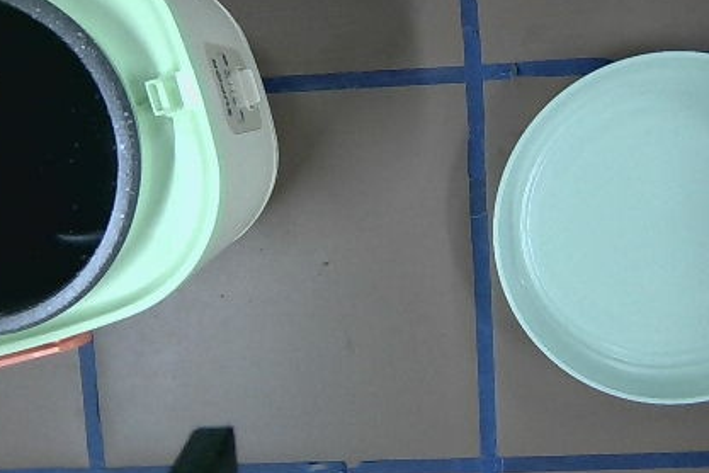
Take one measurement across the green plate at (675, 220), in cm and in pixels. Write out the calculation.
Real span ≈ 20.2 cm
Edges: (674, 53), (674, 402)
Span in pixels = 402 − 53 = 349 px
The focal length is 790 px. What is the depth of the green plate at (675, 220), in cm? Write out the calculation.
Distance = focal length × real span ÷ span in pixels = 790 × 20.2 ÷ 349 = 45.7 cm
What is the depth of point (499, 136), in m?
0.471
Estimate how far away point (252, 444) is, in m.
0.496
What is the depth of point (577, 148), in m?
0.457
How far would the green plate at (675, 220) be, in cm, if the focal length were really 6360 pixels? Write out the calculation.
Distance = focal length × real span ÷ span in pixels = 6360 × 20.2 ÷ 349 = 368.1 cm
